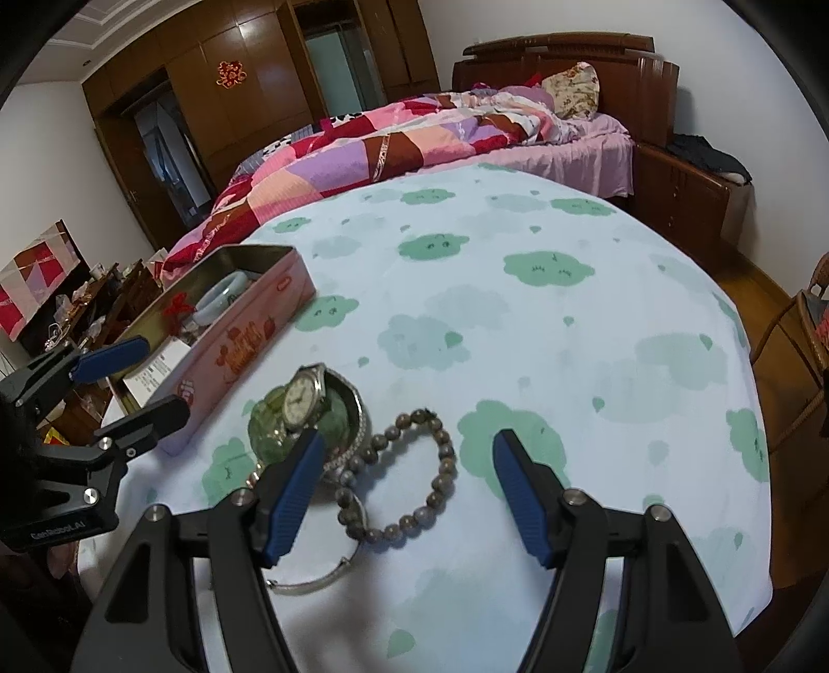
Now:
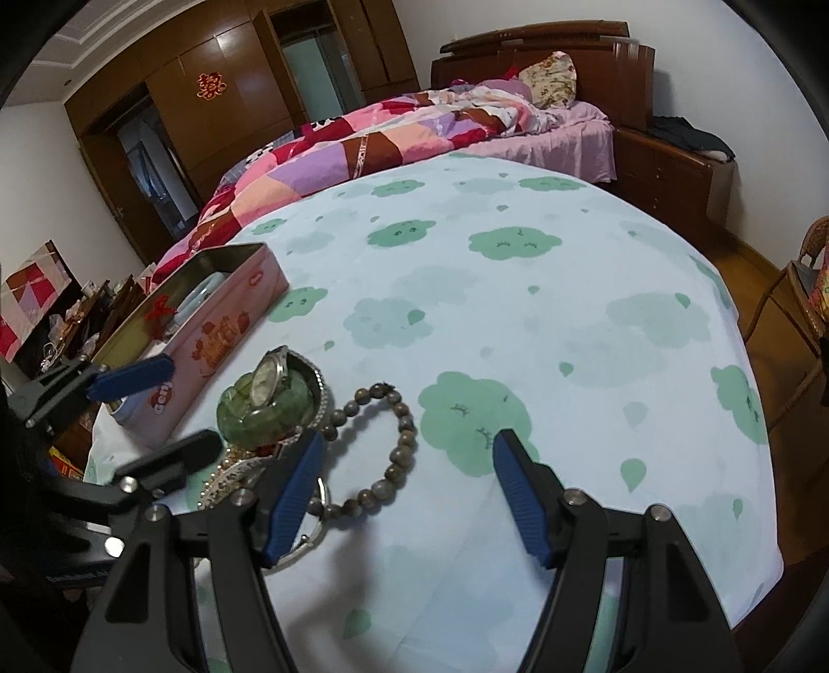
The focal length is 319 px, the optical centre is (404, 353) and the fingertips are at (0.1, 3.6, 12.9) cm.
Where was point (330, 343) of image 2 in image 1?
[364, 360]
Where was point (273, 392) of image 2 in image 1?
[310, 411]
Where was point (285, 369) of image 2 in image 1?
[323, 388]
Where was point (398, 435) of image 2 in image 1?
[439, 463]
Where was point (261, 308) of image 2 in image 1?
[288, 314]
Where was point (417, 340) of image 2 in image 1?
[455, 365]
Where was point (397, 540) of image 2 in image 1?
[436, 564]
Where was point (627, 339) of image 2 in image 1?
[654, 378]
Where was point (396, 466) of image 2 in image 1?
[438, 493]
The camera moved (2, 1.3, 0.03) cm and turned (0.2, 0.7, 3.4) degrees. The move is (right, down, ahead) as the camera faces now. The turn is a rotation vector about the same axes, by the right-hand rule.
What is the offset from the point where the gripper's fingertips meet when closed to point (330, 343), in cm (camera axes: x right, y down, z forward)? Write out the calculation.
Same point in image 1: (364, 360)
Lens distortion: too large to triangulate
Depth ≈ 20.3 cm
Right of the camera = (x - centre x) × depth / focal length = (330 - 404) × 20.3 / 319 = -4.7 cm
Down from the camera = (y - centre y) × depth / focal length = (343 - 353) × 20.3 / 319 = -0.6 cm
Offset = (right, down, depth) - fingertips = (-4.7, -0.6, 20.3) - (0.1, 3.6, 12.9) = (-4.8, -4.2, 7.4) cm
Between the fingers? no
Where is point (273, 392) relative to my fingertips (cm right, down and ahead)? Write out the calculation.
Same point in image 1: (310, 411)
Lens distortion: too large to triangulate
Depth ≈ 15.0 cm
Right of the camera ≈ -6.6 cm
Down from the camera ≈ 2.0 cm
Offset = (right, down, depth) - fingertips = (-6.6, 2.0, 15.0) - (0.1, 3.6, 12.9) = (-6.7, -1.6, 2.1) cm
Between the fingers? no
